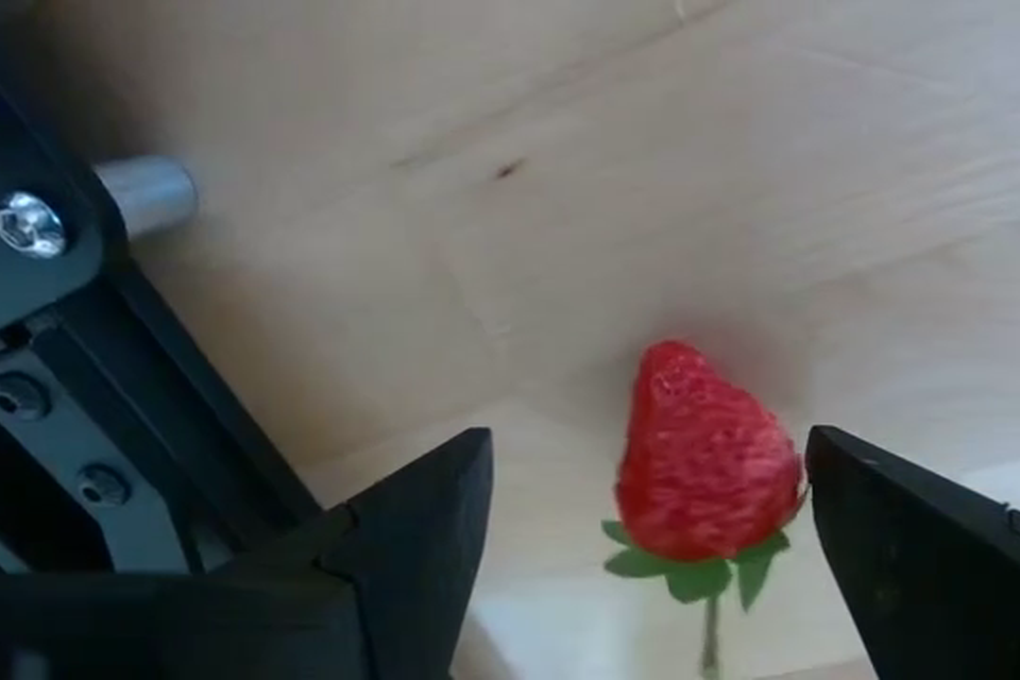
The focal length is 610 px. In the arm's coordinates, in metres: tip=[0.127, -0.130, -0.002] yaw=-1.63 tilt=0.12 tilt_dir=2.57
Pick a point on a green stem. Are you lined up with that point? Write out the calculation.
Green stem: pixel (714, 648)
Going straight down, the gripper lands at: (632, 452)
Error right in the picture ≈ 0.022 m
Error up in the picture ≈ -0.061 m
Picture right, in the arm's axes = (cos(yaw), sin(yaw)) = (cos(-1.63), sin(-1.63)) = (-0.059, -0.998)
Picture up, in the arm's axes = (-sin(yaw), cos(yaw)) = (0.998, -0.059)
Move = error right × picture right + error up × picture up = 0.022 × (-0.059, -0.998) + (-0.061) × (0.998, -0.059) = (-0.062, -0.018) m
New position = tip + move = (0.127, -0.130) + (-0.062, -0.018) = (0.065, -0.148) m
Distance to move = √((-0.062)² + (-0.018)²) = 0.065 m
Lined up (within 0.02 m)? 0.065 ≥ 0.02, so no
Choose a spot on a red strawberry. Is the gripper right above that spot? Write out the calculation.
Red strawberry: pixel (711, 465)
Going straight down, the gripper lands at: (632, 452)
Error right in the picture ≈ 0.010 m
Error up in the picture ≈ 0.010 m (as if seen from straight overhead; perspective puts the point's pixel below the landing spot)
Picture right, in the arm's axes = (cos(yaw), sin(yaw)) = (cos(-1.63), sin(-1.63)) = (-0.059, -0.998)
Picture up, in the arm's axes = (-sin(yaw), cos(yaw)) = (0.998, -0.059)
Move = error right × picture right + error up × picture up = 0.010 × (-0.059, -0.998) + 0.010 × (0.998, -0.059) = (0.009, -0.011) m
New position = tip + move = (0.127, -0.130) + (0.009, -0.011) = (0.136, -0.141) m
Distance to move = √(0.009² + (-0.011)²) = 0.014 m
Lined up (within 0.02 m)? 0.014 < 0.02, so yes
